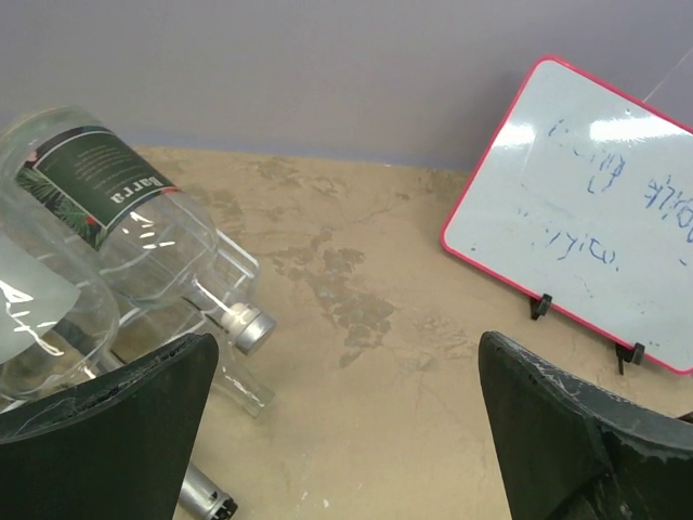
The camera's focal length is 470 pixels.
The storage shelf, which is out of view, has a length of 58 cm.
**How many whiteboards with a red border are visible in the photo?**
One whiteboard

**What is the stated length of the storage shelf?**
58 cm

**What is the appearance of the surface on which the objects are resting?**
A tan surface with worn, stained patches

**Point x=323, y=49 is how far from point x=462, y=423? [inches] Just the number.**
19.0

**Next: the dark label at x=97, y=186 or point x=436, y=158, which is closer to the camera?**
dark label at x=97, y=186

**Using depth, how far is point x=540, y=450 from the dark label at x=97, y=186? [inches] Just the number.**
12.8

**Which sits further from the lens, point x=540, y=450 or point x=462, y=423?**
point x=462, y=423

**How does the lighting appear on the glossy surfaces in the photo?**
The lighting produces bright reflections on the glossy surfaces.

